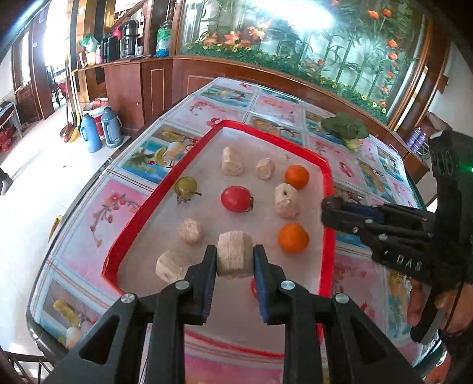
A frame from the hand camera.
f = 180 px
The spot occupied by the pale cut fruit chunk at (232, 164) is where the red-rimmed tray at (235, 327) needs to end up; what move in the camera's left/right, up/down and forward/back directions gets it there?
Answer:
left 4 mm, then up 161 mm, then forward 94 mm
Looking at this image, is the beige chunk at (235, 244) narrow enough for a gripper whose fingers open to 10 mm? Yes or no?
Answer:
no
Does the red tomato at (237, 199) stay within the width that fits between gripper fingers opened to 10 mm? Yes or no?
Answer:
no
